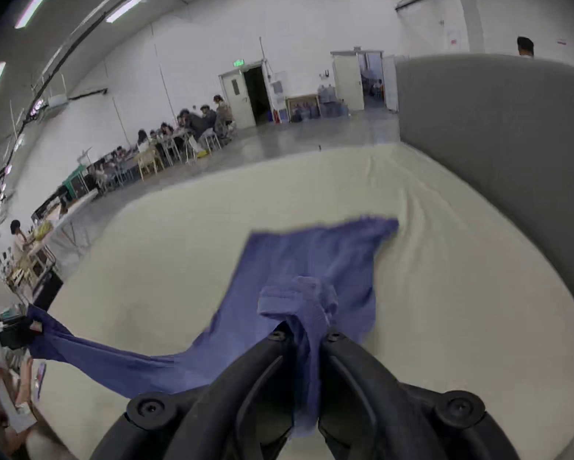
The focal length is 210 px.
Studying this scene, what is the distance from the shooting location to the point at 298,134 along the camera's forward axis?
14.023ft

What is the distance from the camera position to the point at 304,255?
46.7 centimetres

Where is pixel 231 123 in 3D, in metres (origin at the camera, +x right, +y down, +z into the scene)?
(-1.626, -3.036, 5.397)

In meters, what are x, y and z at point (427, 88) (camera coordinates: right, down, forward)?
(0.594, -0.630, 0.637)

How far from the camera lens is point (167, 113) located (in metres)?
5.968

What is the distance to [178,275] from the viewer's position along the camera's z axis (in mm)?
535

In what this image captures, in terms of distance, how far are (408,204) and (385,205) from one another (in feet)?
0.242

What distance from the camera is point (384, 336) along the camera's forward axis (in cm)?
29.3

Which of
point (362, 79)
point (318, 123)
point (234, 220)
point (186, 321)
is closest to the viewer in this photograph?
point (186, 321)

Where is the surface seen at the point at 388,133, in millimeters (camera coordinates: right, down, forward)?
(1855, -1824, 3332)

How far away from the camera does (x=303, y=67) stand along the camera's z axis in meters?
5.291

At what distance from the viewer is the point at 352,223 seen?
523 millimetres

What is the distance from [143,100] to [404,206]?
880.3cm

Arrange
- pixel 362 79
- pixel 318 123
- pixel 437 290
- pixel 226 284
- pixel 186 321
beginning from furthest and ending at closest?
pixel 362 79, pixel 318 123, pixel 226 284, pixel 186 321, pixel 437 290

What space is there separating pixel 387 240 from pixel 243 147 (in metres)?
4.397

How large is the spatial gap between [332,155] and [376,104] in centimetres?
753.2

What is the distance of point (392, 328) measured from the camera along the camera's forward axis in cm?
30.0

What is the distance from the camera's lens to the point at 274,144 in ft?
12.609

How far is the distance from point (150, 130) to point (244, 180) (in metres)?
8.018

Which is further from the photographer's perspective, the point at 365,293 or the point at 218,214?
the point at 218,214

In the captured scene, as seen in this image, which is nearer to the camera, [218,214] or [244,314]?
[244,314]

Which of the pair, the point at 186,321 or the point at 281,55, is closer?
the point at 186,321

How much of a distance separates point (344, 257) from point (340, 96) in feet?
23.470
